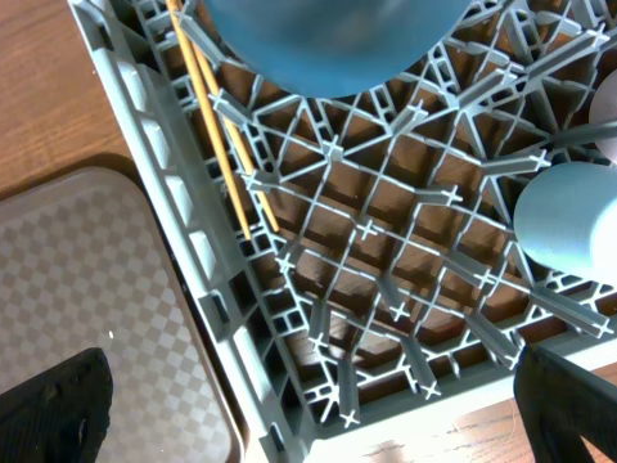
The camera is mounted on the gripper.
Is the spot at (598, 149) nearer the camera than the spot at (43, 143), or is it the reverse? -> the spot at (598, 149)
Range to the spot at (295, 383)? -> 33.7 centimetres
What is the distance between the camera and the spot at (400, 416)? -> 32.3 centimetres
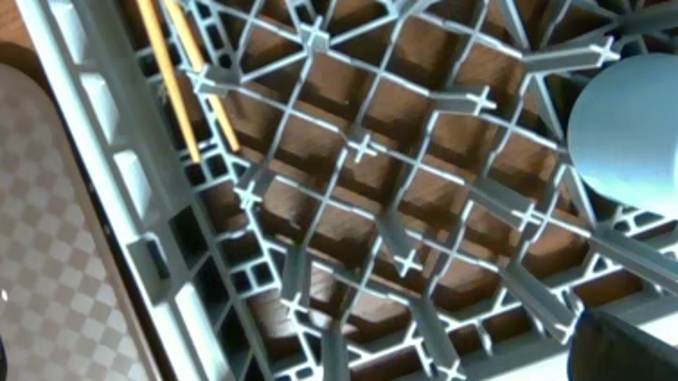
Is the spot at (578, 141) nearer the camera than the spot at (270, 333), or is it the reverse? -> the spot at (578, 141)
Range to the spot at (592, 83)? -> 29.8 centimetres
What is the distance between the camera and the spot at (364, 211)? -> 33.6 centimetres
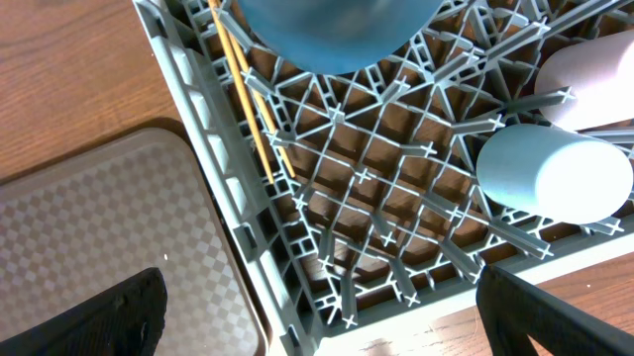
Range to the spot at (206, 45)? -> 32.9 centimetres
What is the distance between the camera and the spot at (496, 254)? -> 33.2 centimetres
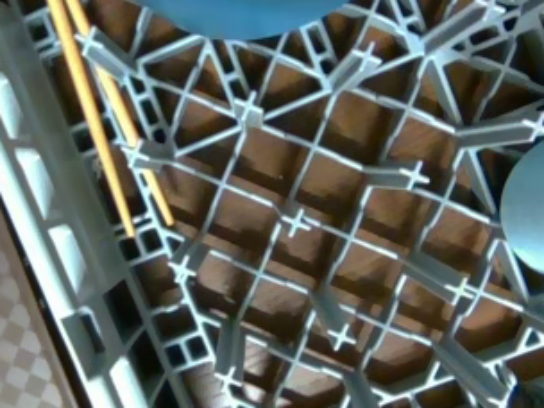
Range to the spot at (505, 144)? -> 30.2 centimetres
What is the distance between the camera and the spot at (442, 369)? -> 33.9 centimetres
